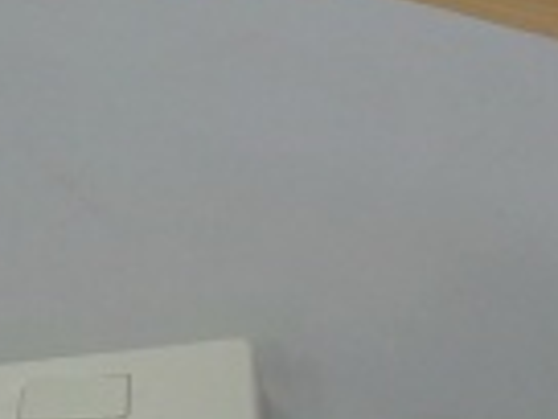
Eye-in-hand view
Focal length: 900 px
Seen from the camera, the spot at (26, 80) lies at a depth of 15.6 inches.
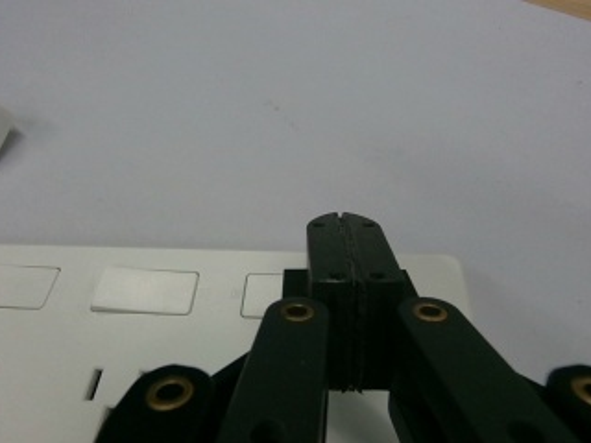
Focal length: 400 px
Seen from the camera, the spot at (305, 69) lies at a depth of 8.7 inches.
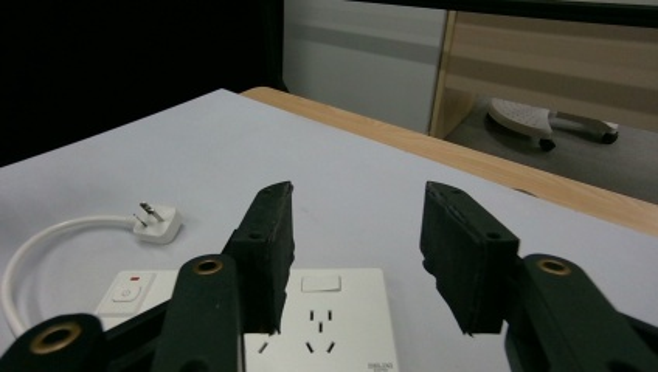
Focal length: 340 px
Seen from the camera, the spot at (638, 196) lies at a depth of 52.5 inches.
